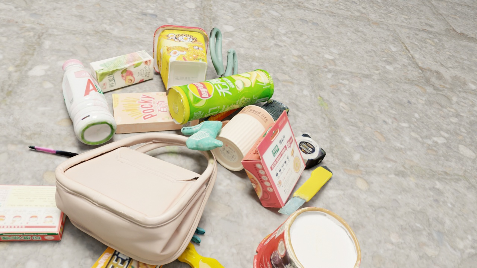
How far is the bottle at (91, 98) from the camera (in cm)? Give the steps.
Edges: (68, 59), (102, 143)
Physical span across the line of sight ~ 16.7 cm
Apparent span = sqrt((102 - 68)**2 + (143 - 59)**2) = 91 px
Focal length ~ 340 px
Distance from the camera = focal length * physical span / apparent span = 340 * 16.7 / 91 = 62.4 cm
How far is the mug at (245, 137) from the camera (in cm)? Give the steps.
Edges: (260, 106), (221, 165)
Physical span across the line of sight ~ 13.3 cm
Apparent span = sqrt((260 - 221)**2 + (165 - 106)**2) = 71 px
Distance from the camera = focal length * physical span / apparent span = 340 * 13.3 / 71 = 63.7 cm
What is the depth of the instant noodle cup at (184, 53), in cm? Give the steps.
Edges: (167, 24), (167, 89)
Physical span across the line of sight ~ 13.6 cm
Apparent span = 89 - 24 = 65 px
Distance from the camera = focal length * physical span / apparent span = 340 * 13.6 / 65 = 71.1 cm
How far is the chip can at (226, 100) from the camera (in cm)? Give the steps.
Edges: (168, 107), (273, 81)
Physical span across the line of sight ~ 21.4 cm
Apparent span = sqrt((273 - 168)**2 + (107 - 81)**2) = 108 px
Distance from the camera = focal length * physical span / apparent span = 340 * 21.4 / 108 = 67.4 cm
